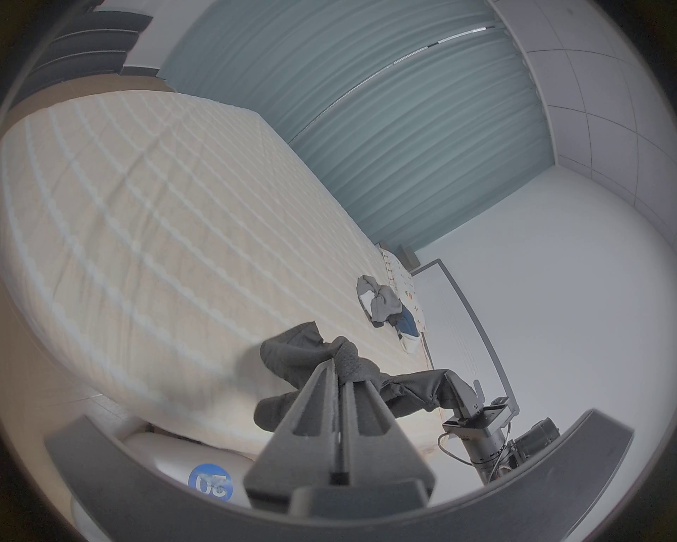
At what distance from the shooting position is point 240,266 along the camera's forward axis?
34.2 cm

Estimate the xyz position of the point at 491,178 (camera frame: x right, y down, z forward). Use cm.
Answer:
(159.3, -95.5, 141.9)

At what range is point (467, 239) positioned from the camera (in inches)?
63.92

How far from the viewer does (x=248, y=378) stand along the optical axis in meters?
0.240

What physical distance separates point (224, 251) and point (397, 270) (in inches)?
51.75

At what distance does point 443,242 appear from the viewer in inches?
71.95

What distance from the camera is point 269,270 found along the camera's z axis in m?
0.409

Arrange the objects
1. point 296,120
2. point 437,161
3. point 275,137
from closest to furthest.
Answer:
point 275,137 < point 296,120 < point 437,161

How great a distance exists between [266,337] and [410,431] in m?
0.645

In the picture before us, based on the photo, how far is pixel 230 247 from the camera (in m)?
0.343

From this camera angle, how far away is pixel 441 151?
132.7 cm

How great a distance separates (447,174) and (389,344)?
1.643m

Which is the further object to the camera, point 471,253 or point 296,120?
point 471,253

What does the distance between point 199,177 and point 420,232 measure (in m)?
1.986

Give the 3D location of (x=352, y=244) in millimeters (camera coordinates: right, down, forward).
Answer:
(91, -153, 1072)

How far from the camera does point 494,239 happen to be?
1.383m

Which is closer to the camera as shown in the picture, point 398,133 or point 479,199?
point 398,133

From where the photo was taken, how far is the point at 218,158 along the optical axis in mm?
433

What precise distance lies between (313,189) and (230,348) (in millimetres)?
991

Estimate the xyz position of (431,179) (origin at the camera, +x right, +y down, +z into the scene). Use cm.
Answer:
(89.2, -85.8, 150.5)

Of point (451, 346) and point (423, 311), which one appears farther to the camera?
point (423, 311)

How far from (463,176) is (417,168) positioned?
0.511 metres

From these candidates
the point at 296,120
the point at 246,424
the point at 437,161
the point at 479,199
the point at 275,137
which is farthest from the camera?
the point at 479,199
